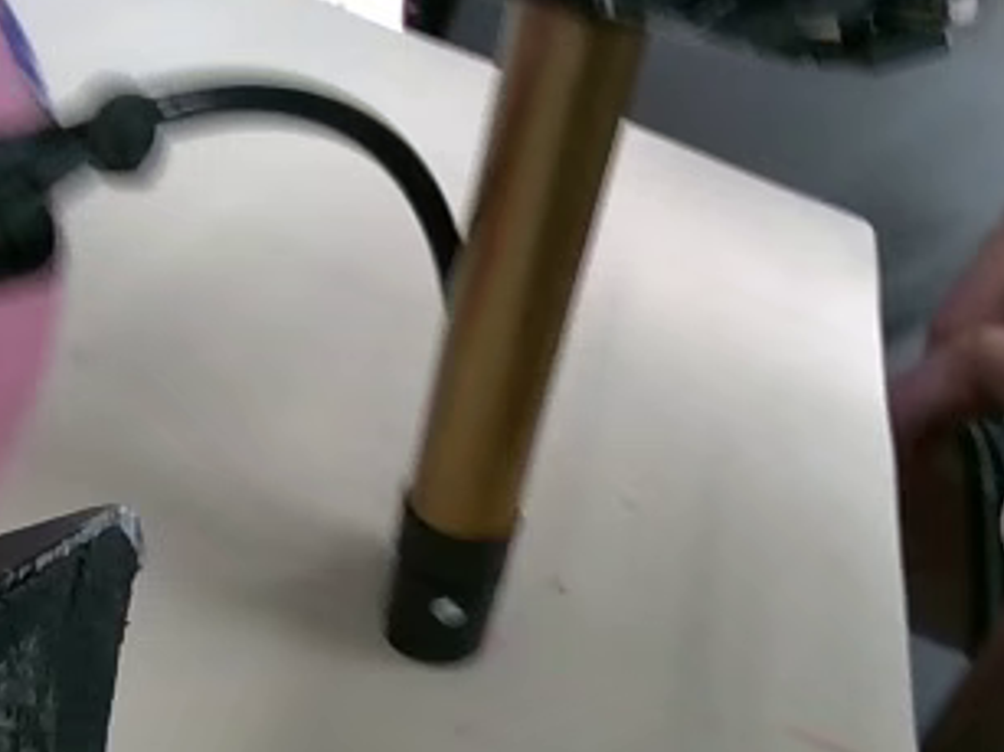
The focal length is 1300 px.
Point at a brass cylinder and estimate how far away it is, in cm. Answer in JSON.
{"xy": [567, 60], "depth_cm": 24.0}
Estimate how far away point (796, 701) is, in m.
0.354
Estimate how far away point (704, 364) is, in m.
0.511
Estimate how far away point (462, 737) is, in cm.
30.4
